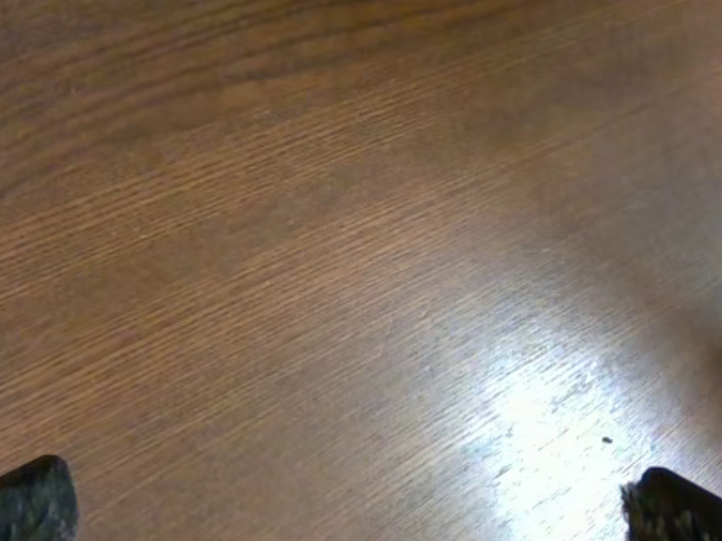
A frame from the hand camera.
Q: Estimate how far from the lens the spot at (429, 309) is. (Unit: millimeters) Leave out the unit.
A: 254
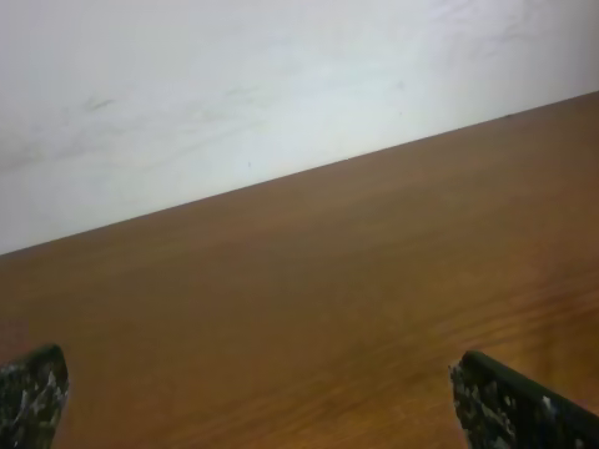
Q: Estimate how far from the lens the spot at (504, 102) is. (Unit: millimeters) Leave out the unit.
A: 736
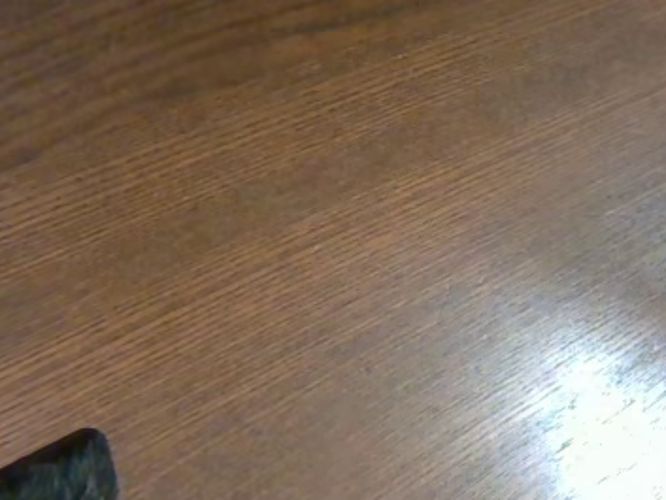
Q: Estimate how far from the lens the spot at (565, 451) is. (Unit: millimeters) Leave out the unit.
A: 255
